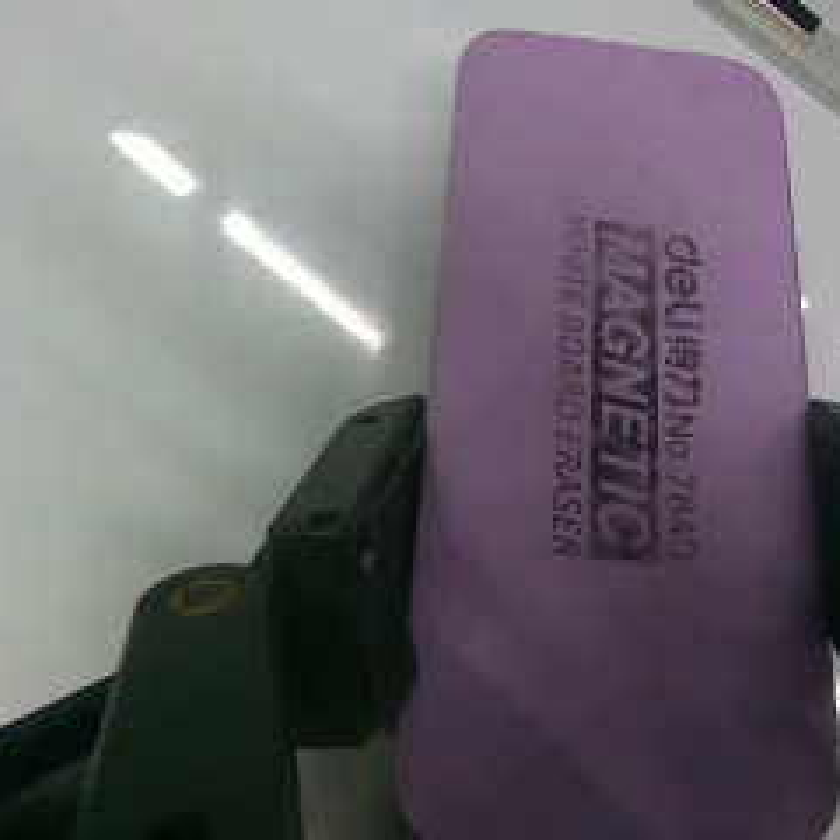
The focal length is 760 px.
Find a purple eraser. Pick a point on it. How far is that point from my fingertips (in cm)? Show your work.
Where the fingertips would meet: at (598, 464), depth ≈ 11.2 cm
Purple eraser: at (617, 715), depth ≈ 7.7 cm
Ahead = object depth - fingertip depth = 7.7 - 11.2 = -3.5 cm
Right of the fingertips ≈ -0.1 cm
Down from the fingertips ≈ 2.3 cm
Distance = √(ahead² + right² + down²) = √((-3.5)² + (-0.1)² + 2.3²) = 4.2 cm
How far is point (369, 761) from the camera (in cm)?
9.1
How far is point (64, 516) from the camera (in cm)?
10.2
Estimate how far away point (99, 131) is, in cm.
12.0
